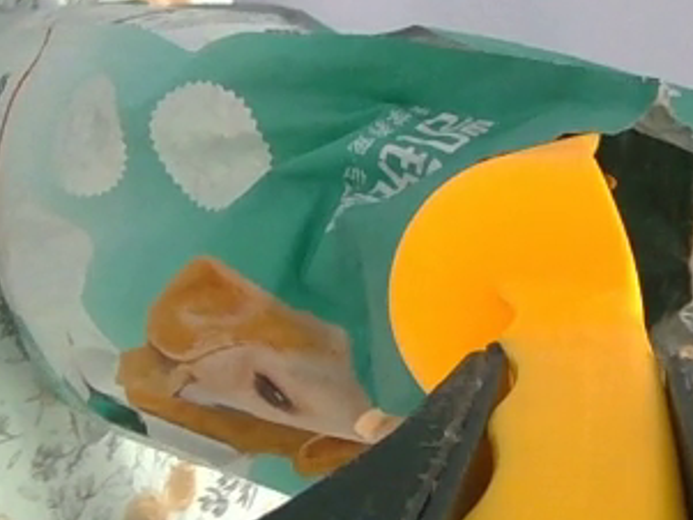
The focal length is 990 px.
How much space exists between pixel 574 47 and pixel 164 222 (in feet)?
1.49

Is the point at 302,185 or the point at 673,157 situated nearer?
the point at 673,157

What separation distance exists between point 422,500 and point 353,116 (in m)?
0.22

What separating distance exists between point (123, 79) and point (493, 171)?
0.21m

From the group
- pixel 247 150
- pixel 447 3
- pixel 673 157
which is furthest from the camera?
pixel 447 3

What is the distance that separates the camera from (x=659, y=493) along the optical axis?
0.10 metres

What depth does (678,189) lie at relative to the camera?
0.28 meters

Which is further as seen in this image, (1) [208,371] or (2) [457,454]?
(1) [208,371]

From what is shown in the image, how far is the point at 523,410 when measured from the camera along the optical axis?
119mm

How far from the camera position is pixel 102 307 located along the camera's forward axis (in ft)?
1.21

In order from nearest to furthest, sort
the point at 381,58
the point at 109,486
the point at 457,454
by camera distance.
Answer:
the point at 457,454
the point at 381,58
the point at 109,486

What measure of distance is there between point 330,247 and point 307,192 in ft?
0.07

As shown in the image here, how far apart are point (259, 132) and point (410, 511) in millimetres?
241

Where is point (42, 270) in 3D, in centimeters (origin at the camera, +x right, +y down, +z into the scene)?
(-10.6, 0.4, 39.5)

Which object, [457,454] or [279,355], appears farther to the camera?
[279,355]

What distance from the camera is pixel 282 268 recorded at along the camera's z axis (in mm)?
310

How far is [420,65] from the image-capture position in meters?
0.29

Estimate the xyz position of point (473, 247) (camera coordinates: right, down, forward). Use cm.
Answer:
(2.3, -0.2, 17.8)

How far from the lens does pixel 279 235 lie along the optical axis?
1.019 feet

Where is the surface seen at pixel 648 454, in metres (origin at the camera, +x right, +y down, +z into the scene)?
(0.033, 0.021, 0.104)

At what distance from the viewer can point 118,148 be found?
360mm

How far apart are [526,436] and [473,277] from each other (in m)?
0.07

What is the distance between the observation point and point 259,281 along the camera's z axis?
316mm
